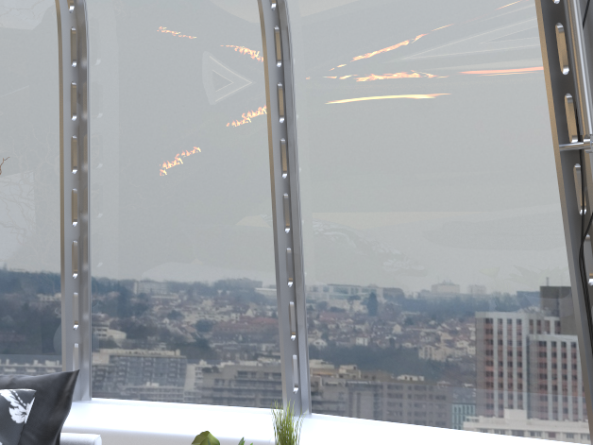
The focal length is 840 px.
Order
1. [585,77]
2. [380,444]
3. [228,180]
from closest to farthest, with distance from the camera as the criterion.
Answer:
[585,77], [380,444], [228,180]

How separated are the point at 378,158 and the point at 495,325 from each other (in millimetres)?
990

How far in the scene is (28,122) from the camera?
4.71 meters

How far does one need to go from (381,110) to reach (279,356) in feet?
5.03

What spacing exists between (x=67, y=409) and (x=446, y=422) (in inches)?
75.6

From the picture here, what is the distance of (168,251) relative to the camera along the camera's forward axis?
475 cm

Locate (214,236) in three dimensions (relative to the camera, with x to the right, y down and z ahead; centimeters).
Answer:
(-46, 8, 472)

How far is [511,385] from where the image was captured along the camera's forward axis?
4.05 metres

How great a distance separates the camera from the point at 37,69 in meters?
4.66

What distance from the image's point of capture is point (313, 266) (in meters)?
4.62

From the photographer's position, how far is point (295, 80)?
4.51m

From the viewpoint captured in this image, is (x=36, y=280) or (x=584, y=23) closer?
(x=584, y=23)

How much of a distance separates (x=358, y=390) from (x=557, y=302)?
4.03 feet

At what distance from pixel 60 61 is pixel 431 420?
2.67m

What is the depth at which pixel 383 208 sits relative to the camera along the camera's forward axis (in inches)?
170

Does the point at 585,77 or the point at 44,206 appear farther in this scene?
the point at 44,206

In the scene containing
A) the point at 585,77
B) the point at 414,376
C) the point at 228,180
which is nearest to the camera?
the point at 585,77

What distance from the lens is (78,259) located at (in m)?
4.76

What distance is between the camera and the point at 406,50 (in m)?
4.09

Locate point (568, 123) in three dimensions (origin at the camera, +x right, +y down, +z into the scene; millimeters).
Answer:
(1169, -428, 3657)

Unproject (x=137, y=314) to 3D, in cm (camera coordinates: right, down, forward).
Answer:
(-92, 53, 483)

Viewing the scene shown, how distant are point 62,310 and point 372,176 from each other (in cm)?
183

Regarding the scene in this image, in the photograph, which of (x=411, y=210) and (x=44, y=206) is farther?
(x=44, y=206)
